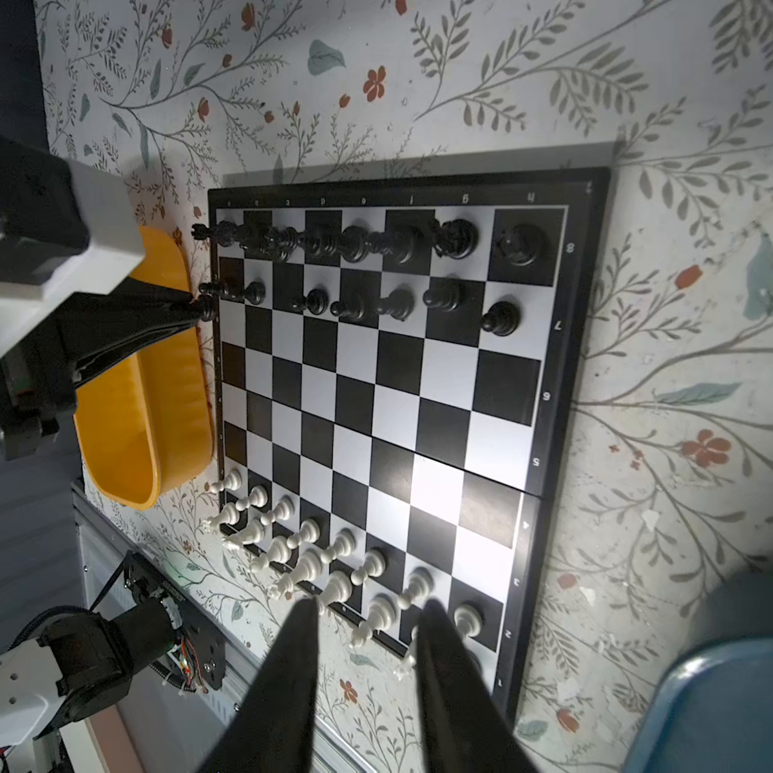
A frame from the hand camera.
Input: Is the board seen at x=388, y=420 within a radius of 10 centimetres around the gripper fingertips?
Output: No.
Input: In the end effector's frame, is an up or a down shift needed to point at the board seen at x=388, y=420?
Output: Down.
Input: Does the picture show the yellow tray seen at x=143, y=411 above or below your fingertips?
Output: Above.
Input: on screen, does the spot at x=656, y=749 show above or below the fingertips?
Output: Below.
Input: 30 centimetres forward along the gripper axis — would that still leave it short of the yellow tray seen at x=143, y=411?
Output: No.
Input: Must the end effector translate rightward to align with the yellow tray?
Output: No.
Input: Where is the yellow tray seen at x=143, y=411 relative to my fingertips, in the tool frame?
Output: Left: 18.0 centimetres, then down: 9.6 centimetres, then forward: 24.5 centimetres.
